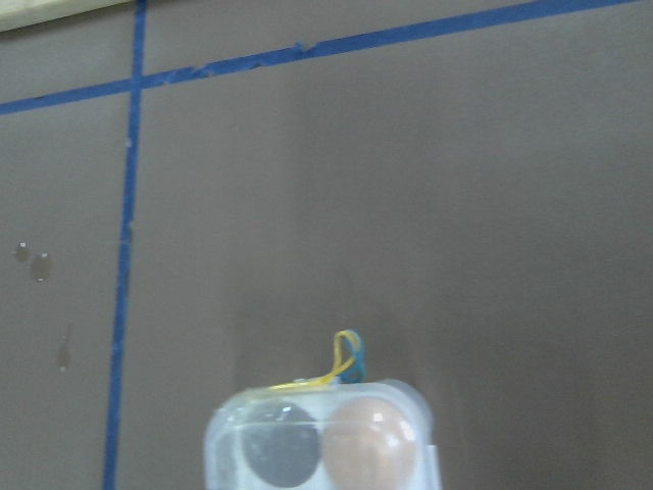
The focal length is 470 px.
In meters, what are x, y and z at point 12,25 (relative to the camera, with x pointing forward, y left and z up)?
(0.384, 0.258, 0.179)

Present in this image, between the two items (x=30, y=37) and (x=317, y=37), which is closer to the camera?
(x=317, y=37)

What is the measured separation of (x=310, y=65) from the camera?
0.30m

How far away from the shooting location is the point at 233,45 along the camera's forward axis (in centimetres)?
31.9

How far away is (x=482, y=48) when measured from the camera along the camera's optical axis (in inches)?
10.44

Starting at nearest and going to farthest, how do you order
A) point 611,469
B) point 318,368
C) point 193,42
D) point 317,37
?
point 611,469, point 318,368, point 317,37, point 193,42

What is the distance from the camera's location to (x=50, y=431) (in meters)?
0.33

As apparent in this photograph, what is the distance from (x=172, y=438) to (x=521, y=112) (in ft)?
0.92

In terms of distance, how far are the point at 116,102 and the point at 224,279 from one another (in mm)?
161

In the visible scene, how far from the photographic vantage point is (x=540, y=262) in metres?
0.24

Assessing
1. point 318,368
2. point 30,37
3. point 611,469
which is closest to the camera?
point 611,469

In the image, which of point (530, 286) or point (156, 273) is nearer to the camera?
point (530, 286)

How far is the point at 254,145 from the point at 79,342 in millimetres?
184

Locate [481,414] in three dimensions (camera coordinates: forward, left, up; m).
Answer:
(0.240, -0.078, -0.087)

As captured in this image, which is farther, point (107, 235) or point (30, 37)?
point (30, 37)

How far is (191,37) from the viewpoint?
0.33m

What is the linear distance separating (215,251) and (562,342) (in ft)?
0.67

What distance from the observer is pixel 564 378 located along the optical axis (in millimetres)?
231

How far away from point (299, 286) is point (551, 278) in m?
0.14

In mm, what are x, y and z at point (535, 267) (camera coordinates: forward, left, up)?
(242, -106, -13)

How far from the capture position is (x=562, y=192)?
24.2 centimetres

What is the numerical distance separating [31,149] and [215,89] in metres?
0.16

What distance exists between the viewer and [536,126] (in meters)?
0.25
